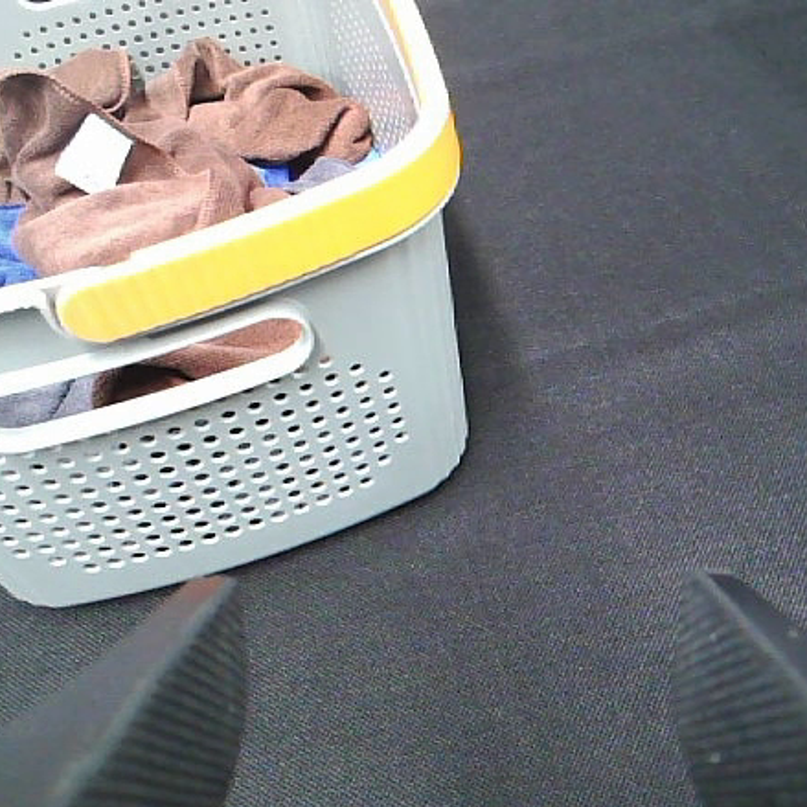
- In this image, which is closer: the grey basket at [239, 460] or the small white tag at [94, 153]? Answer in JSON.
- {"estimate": "grey basket"}
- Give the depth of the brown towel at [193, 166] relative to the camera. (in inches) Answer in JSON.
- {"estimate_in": 19.0}
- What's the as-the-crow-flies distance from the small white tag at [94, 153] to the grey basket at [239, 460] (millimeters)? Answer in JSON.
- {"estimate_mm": 186}
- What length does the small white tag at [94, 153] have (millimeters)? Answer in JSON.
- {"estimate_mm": 35}
